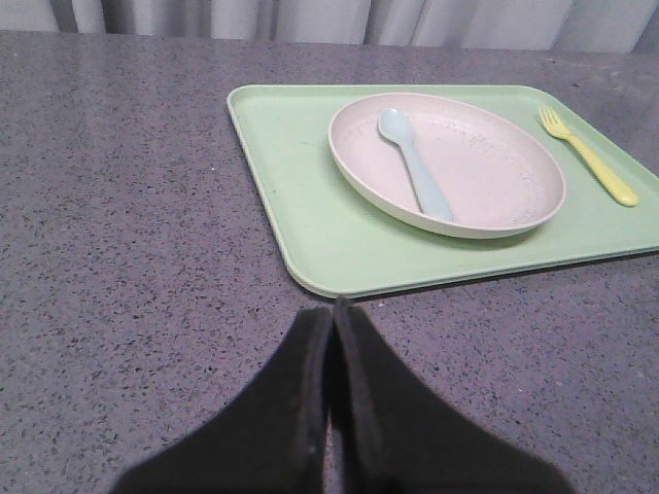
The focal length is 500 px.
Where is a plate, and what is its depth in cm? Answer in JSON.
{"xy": [499, 180], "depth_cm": 44.1}
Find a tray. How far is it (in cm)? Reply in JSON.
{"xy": [344, 247], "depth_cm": 35.3}
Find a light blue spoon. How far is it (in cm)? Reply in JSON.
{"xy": [394, 128], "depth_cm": 46.9}
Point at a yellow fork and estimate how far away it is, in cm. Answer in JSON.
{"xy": [612, 182], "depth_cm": 46.5}
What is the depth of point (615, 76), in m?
0.705
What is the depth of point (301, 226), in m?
0.363
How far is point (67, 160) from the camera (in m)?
0.379
